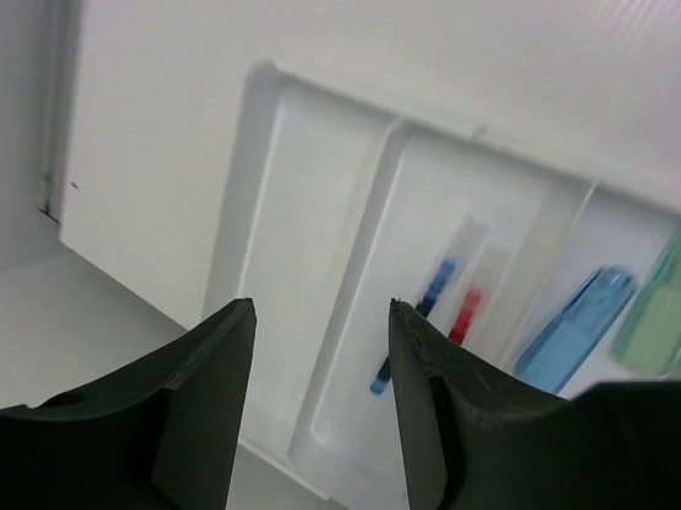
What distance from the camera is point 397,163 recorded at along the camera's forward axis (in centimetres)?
29.0

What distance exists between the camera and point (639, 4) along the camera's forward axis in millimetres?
223

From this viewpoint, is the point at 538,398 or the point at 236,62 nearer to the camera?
the point at 538,398

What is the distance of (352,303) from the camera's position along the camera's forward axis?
1.086 ft

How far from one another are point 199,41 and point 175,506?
32.4 cm

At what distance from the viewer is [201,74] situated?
340mm

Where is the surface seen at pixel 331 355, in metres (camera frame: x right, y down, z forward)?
(-0.007, 0.072, 0.349)

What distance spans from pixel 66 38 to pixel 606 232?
441mm

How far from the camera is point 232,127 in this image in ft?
1.12

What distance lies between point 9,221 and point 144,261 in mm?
178

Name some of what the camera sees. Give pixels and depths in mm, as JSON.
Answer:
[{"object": "tray", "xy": [299, 205], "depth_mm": 331}]

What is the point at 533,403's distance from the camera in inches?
2.79

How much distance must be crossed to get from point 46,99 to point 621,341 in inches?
19.82

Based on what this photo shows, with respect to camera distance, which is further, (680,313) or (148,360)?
(680,313)

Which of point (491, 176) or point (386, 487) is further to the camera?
point (386, 487)

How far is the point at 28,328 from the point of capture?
45.0 centimetres

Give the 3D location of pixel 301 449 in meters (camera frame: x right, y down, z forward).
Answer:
(-0.030, 0.148, 0.367)

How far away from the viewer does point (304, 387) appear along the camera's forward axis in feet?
1.21
